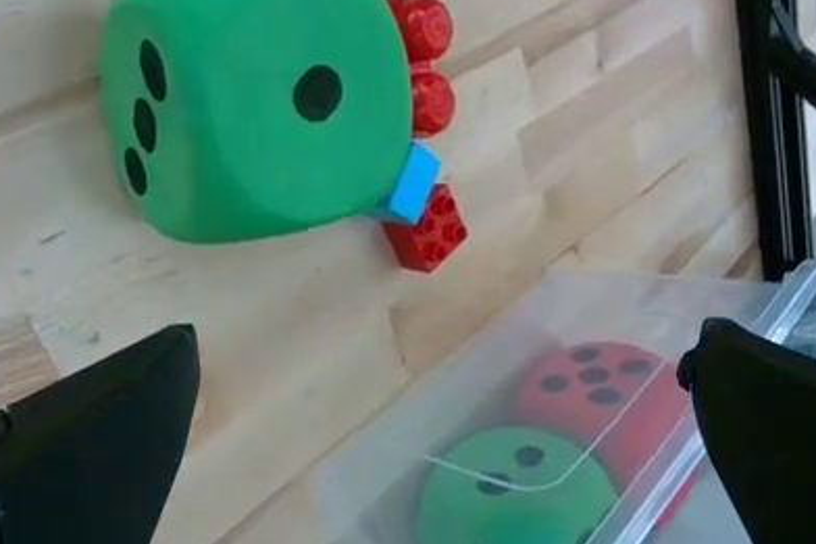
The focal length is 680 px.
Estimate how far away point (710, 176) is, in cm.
54.8
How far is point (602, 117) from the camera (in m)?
0.439
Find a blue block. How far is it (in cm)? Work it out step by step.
Position in the image: (404, 207)
Opposite edges: (393, 222), (432, 153)
Size in the image = √((432 - 393)² + (222 - 153)²) = 79 px
Physical size ≈ 3.5 cm
Distance = focal length · physical size / size in the image = 680 · 3.5 / 79 = 30.1 cm
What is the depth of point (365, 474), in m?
0.336
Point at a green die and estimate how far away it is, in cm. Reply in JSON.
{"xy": [252, 61], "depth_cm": 18.8}
